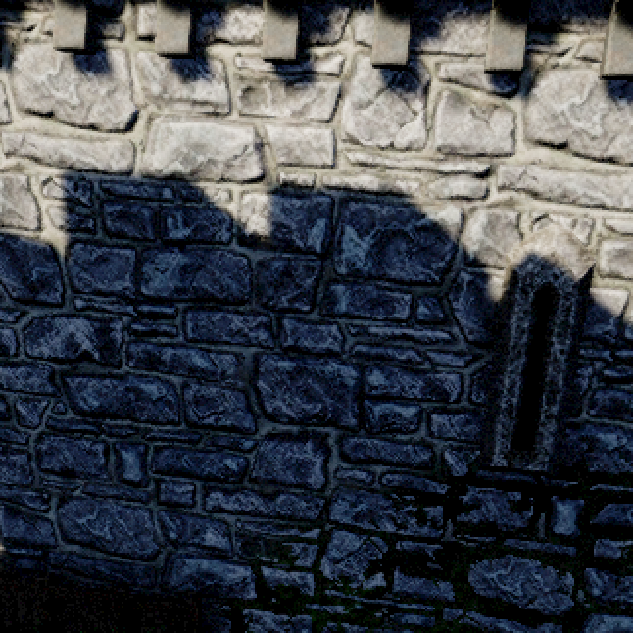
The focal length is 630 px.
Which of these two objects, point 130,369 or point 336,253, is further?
point 130,369

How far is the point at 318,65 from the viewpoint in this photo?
6.02 m

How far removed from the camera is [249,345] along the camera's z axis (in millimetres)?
6810

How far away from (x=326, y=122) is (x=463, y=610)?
5.62 metres

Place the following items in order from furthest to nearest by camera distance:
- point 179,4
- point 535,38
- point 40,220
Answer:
point 40,220
point 179,4
point 535,38

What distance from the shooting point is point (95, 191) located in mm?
6753

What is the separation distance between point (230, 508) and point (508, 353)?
3701mm

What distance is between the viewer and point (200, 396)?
7.07 meters

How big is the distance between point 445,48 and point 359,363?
3099mm

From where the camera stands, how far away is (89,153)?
6.67 meters

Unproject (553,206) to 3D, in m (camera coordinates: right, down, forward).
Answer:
(2.25, -1.02, 5.86)

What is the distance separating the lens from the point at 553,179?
5809 mm

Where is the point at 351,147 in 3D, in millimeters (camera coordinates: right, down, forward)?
(358, -1589, 6125)

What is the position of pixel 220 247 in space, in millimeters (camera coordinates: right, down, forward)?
(-965, -684, 6623)

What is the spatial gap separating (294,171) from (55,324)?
321cm

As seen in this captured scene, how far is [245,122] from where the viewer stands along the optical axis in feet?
20.6

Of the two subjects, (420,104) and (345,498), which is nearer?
(420,104)

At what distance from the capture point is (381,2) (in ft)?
18.5

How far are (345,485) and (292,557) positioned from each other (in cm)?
121

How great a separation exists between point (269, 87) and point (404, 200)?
1656 mm

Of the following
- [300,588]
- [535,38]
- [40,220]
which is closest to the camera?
[535,38]

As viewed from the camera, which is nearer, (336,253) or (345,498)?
(336,253)

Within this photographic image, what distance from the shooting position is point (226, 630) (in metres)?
7.79
